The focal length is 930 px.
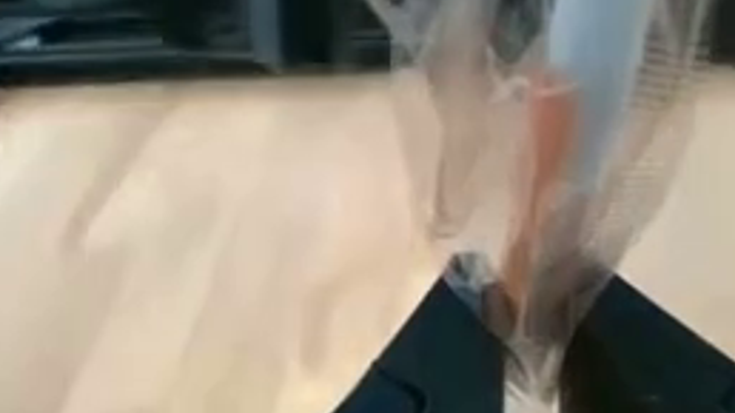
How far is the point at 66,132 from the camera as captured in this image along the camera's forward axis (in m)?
0.574

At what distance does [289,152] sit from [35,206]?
0.463 ft

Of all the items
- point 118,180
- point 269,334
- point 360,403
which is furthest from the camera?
point 118,180

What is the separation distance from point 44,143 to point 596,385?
53.6 cm

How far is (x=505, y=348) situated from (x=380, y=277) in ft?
1.175

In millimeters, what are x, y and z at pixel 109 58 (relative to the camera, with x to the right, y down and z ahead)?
(-166, -97, 606)

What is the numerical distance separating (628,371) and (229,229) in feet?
1.372

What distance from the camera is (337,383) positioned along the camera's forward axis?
39.9 cm

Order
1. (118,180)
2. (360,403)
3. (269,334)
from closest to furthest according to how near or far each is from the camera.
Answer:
(360,403) < (269,334) < (118,180)

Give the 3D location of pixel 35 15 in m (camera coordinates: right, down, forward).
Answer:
(-0.052, -0.030, 0.148)

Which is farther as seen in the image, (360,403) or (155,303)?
(155,303)

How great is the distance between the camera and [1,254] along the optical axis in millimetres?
497

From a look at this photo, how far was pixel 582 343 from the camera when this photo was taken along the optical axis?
86 mm

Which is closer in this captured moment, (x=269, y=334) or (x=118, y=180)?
(x=269, y=334)

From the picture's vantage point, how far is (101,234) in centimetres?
49.6

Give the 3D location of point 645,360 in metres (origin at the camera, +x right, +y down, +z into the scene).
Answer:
(0.024, 0.013, 0.078)

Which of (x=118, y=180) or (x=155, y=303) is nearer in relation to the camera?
(x=155, y=303)

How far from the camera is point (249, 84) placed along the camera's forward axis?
58.6 cm

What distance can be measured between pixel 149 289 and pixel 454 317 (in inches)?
15.33

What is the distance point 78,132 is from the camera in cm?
57.2

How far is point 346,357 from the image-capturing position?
1.337ft

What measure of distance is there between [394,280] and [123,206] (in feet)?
0.542

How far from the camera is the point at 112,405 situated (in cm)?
40.9
